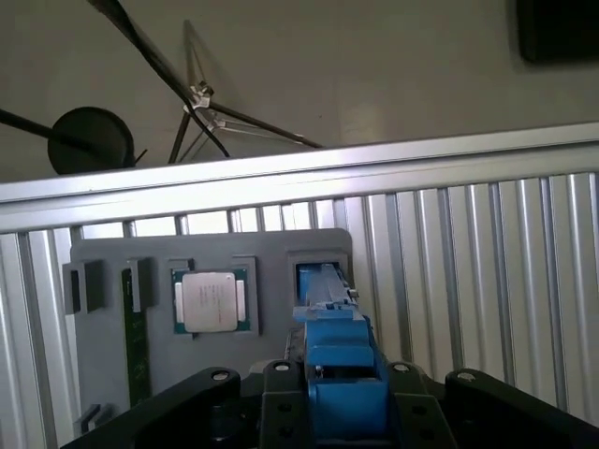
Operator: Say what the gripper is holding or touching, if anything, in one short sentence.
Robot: The gripper's fingers are around a blue part at the right side of the gray fixture.
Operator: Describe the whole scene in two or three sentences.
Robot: A black gripper reaches over a gray fixture plate that holds a square processor chip, a thin green circuit board and a blue part. The plate rests on a ridged, silvery metal surface. Beyond its edge, the floor is visible with stand legs, a round black base and a dark cable.
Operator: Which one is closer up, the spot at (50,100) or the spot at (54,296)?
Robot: the spot at (54,296)
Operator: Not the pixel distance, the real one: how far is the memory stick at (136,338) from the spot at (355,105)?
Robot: 1.016 metres
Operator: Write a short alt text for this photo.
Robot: Robot gripper over a gray computer-parts fixture
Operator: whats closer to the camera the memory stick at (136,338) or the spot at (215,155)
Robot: the memory stick at (136,338)
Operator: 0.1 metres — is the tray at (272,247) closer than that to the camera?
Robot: no
